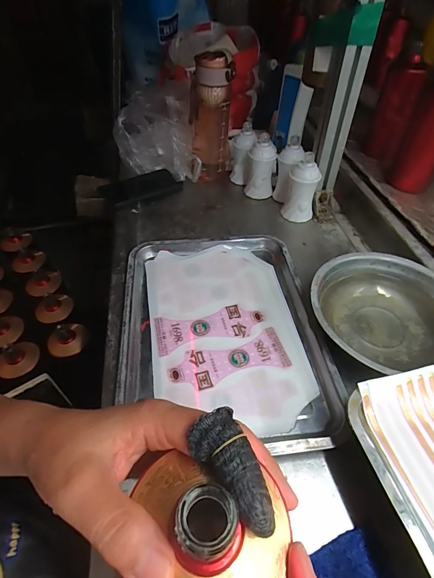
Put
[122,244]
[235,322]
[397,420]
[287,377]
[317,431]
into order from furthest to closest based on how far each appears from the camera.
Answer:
1. [122,244]
2. [235,322]
3. [287,377]
4. [317,431]
5. [397,420]

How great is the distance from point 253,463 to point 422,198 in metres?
0.665

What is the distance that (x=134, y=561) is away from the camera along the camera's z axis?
0.136m

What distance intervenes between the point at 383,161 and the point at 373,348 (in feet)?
1.486

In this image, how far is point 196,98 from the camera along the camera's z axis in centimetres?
62.8

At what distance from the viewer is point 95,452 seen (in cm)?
16.8

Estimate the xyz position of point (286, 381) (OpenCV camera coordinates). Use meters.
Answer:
(0.084, 0.112, 0.393)

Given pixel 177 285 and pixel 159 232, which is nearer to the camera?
pixel 177 285

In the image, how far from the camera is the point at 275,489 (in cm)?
16.7

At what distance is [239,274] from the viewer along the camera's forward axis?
51.6 cm

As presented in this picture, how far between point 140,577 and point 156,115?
782mm

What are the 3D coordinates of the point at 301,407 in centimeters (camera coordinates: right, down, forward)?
(9.7, 13.6, 37.1)

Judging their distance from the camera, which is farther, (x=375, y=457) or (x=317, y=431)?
(x=317, y=431)

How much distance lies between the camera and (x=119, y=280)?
1.643 ft

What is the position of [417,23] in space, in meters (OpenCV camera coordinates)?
(0.698, -0.927, 1.134)

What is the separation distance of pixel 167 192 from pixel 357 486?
59.4 cm

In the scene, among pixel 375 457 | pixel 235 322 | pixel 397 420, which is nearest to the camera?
pixel 375 457

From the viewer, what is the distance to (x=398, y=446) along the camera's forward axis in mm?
299

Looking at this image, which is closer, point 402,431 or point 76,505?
point 76,505

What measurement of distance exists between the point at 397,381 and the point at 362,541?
0.483ft

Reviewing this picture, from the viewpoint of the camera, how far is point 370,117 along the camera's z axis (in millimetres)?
723

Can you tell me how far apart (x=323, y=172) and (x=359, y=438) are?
0.472 meters

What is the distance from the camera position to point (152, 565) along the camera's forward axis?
0.136m
